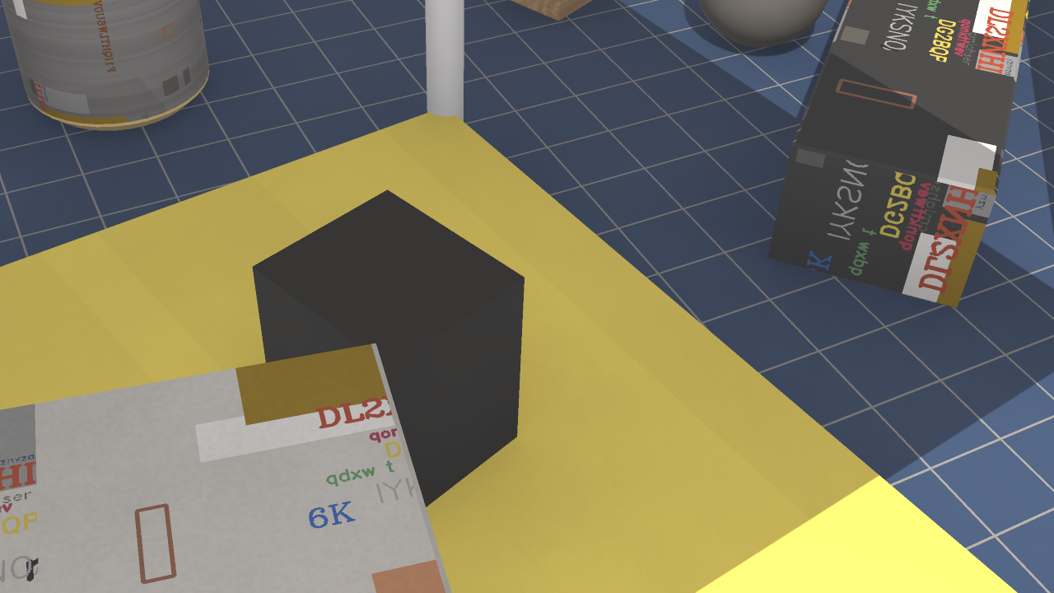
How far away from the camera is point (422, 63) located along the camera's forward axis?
400 millimetres

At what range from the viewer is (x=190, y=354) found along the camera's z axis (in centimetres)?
28.3

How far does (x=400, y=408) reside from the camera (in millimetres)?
228

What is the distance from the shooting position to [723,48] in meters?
0.414

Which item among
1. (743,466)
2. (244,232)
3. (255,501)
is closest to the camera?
(255,501)

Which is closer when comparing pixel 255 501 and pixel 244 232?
pixel 255 501

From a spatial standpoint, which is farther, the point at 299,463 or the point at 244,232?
the point at 244,232

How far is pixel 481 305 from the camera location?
0.232 metres

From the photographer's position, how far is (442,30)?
33.8 centimetres

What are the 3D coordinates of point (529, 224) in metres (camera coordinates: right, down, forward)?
(0.001, -0.018, 0.321)

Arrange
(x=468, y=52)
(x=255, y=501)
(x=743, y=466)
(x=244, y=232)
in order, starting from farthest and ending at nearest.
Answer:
(x=468, y=52) → (x=244, y=232) → (x=743, y=466) → (x=255, y=501)

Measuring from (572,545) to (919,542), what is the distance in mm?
69

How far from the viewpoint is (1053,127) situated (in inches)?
15.21

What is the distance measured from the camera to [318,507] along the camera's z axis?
0.506 ft

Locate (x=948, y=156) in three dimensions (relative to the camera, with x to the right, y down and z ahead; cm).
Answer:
(10.2, -3.4, 30.8)

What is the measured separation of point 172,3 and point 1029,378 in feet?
0.800

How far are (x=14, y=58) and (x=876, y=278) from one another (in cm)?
26.6

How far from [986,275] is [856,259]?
0.124 feet

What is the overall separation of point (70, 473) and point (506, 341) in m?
0.103

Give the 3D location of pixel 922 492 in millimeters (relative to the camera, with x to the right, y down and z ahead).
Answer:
(86, 43, 277)

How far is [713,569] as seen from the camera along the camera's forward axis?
24.5cm

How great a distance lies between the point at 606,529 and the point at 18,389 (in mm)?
129
